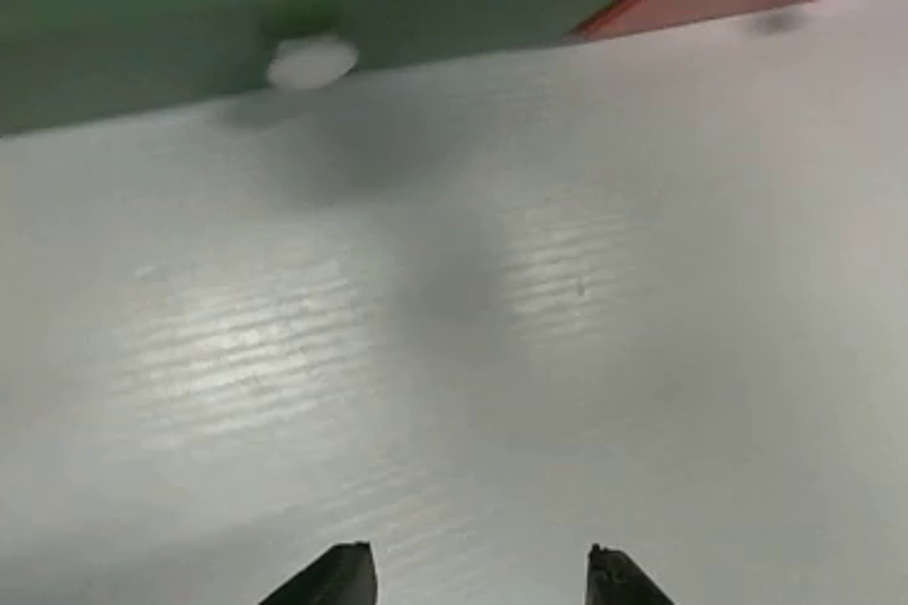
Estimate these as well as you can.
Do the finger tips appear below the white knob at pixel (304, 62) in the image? Yes.
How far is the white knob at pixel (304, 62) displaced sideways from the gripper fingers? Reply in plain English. 4.3 cm left.
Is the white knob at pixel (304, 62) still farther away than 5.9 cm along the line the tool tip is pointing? Yes
